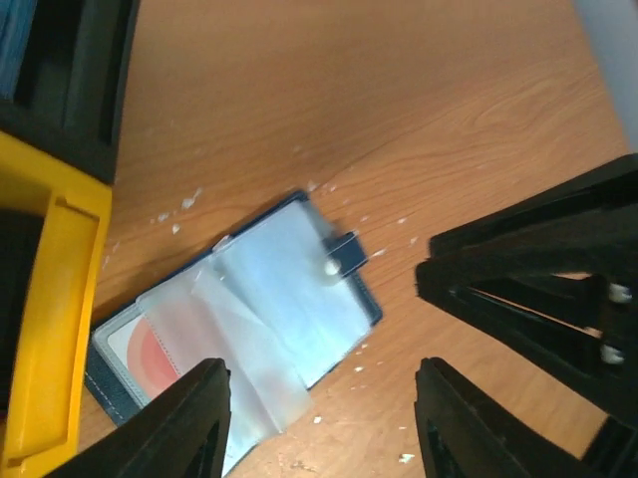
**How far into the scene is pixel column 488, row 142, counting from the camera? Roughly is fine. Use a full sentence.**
From where the picture was taken, pixel column 488, row 142 is about 14 inches away.

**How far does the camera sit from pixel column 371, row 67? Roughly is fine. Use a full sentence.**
From the lens, pixel column 371, row 67 is about 12 inches away.

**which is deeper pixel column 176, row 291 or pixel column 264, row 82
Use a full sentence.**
As for pixel column 176, row 291 and pixel column 264, row 82, the farther away is pixel column 264, row 82.

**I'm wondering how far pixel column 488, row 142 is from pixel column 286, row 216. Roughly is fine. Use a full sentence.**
The direct distance between pixel column 286, row 216 and pixel column 488, row 142 works out to 9 inches.

